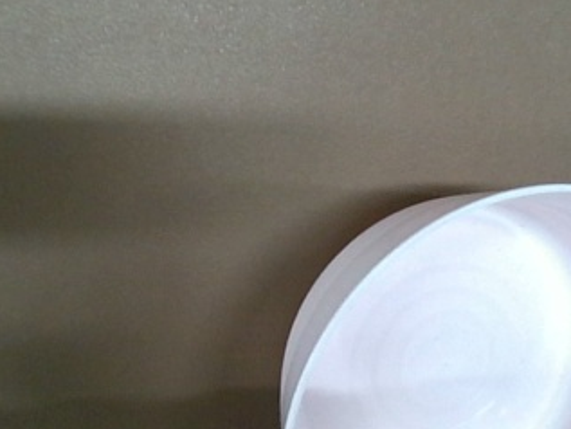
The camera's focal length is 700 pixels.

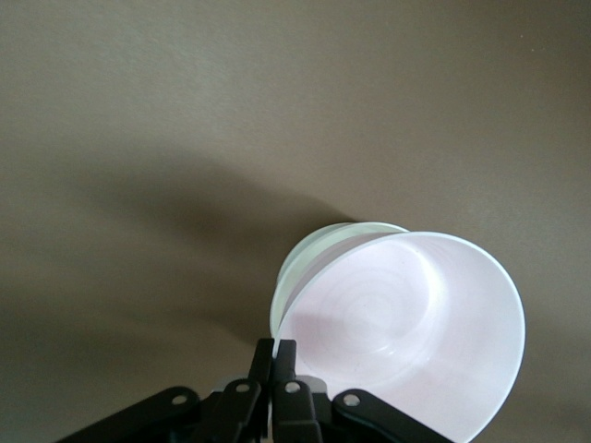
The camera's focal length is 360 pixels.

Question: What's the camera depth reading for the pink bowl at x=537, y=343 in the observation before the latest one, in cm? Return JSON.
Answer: {"estimate_cm": 20.7}

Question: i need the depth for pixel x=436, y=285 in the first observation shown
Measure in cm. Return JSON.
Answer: {"estimate_cm": 19.5}

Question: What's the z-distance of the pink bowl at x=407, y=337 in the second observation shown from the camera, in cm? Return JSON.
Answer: {"estimate_cm": 21.5}

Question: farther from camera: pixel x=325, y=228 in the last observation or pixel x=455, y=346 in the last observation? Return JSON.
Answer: {"estimate": "pixel x=325, y=228 in the last observation"}

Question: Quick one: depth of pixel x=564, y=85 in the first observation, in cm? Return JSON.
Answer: {"estimate_cm": 18.7}

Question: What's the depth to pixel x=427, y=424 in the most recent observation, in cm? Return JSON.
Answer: {"estimate_cm": 18.2}

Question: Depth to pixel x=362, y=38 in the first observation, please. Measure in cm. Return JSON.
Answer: {"estimate_cm": 16.9}

